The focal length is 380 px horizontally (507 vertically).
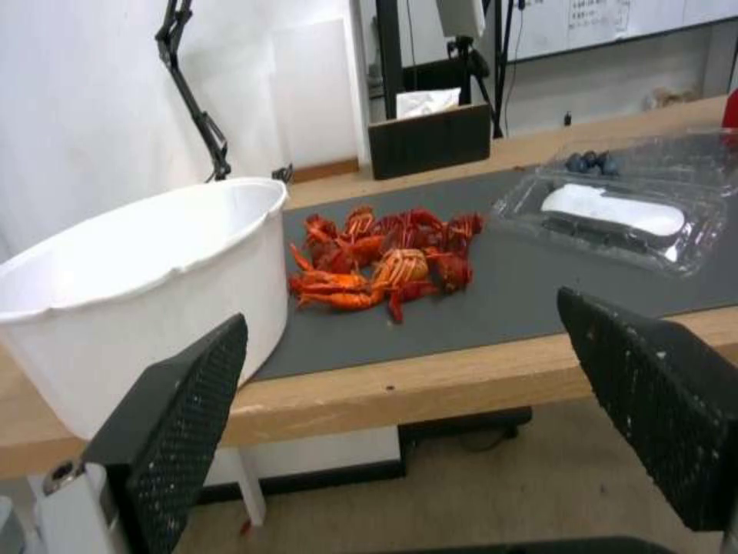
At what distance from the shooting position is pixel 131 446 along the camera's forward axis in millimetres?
70

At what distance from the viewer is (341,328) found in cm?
32.6

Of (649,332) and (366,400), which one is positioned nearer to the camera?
(649,332)

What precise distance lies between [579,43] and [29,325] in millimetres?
2994

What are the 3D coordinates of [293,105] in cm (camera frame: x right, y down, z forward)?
(-15.0, -28.6, 79.5)

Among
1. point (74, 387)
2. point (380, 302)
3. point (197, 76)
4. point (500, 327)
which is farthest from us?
point (197, 76)

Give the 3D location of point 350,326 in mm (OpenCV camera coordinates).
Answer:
(-11, 29, 326)

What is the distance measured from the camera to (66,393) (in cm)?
23.2

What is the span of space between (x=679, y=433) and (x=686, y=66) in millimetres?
3845

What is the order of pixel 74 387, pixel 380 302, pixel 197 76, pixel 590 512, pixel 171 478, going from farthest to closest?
pixel 590 512 > pixel 197 76 > pixel 380 302 > pixel 74 387 > pixel 171 478

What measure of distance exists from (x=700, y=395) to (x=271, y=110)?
0.865 meters

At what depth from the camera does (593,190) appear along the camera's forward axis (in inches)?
15.88

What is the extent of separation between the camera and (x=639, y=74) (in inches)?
109.93

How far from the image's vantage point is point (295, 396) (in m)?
0.269

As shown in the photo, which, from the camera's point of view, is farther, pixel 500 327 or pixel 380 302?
pixel 380 302

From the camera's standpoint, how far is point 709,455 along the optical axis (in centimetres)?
6.5

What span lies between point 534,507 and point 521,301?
0.919 m

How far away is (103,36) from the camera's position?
2.542 ft

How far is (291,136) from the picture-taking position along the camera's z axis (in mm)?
817

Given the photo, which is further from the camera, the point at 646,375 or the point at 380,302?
the point at 380,302

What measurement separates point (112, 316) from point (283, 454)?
3.364 feet

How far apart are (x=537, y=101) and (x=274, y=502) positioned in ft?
9.203

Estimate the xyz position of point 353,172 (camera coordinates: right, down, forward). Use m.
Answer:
(-0.022, -0.180, 0.810)
